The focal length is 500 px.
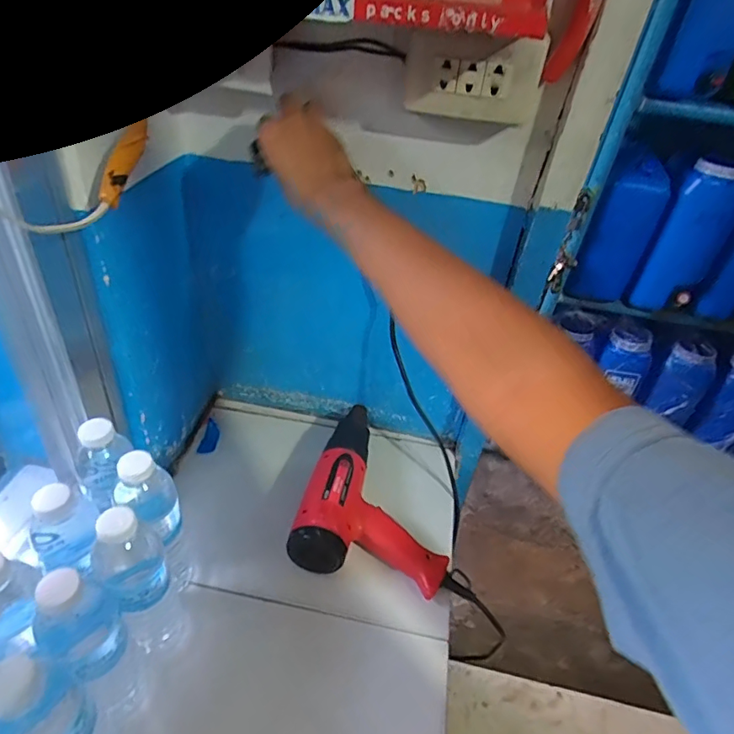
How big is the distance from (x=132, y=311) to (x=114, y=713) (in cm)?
39.7

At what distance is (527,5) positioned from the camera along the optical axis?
36.6 centimetres

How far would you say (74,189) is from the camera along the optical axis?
43.3 centimetres

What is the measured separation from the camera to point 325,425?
0.799m

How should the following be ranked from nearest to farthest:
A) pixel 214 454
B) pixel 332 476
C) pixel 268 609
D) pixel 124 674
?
pixel 124 674, pixel 268 609, pixel 332 476, pixel 214 454

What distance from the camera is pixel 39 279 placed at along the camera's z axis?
0.424 meters

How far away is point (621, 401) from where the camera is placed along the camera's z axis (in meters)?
0.254

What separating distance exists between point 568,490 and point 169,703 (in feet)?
1.545

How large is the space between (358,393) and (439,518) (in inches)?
8.98

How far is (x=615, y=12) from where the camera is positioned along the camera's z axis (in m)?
0.429

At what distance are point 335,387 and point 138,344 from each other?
31.5 centimetres

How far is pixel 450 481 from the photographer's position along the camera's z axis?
0.732 metres

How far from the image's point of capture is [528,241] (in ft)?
1.886

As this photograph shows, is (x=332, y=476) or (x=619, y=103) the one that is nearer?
(x=332, y=476)

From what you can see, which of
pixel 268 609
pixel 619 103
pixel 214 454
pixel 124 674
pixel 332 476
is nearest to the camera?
pixel 124 674

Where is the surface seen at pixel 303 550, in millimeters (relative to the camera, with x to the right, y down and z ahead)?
(-74, 213, 580)

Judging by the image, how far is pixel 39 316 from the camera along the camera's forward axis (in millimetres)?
448

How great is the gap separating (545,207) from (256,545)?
53.6cm

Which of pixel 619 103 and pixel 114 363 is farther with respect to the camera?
pixel 619 103

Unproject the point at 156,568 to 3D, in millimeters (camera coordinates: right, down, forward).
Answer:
(-194, 187, 458)

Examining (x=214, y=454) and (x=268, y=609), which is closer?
(x=268, y=609)

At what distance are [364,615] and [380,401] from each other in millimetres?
316

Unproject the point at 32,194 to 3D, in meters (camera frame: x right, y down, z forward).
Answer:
(-0.266, -0.137, 0.394)
